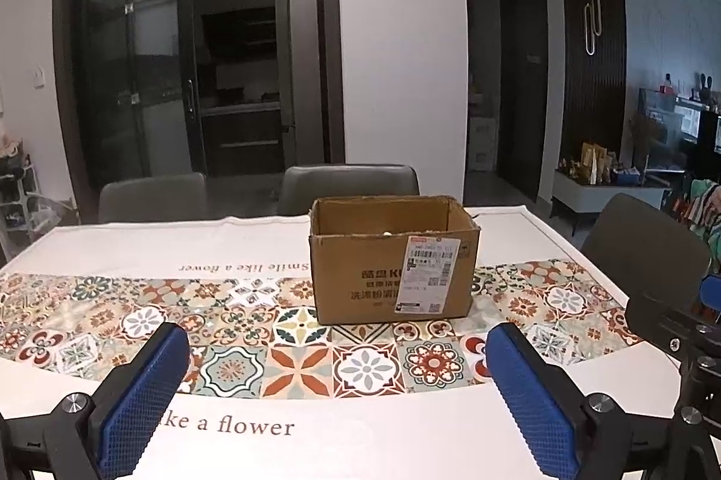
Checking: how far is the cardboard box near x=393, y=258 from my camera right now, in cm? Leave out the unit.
49.3

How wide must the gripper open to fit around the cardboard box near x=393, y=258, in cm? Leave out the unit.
23.0

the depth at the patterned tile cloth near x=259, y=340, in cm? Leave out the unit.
51.5

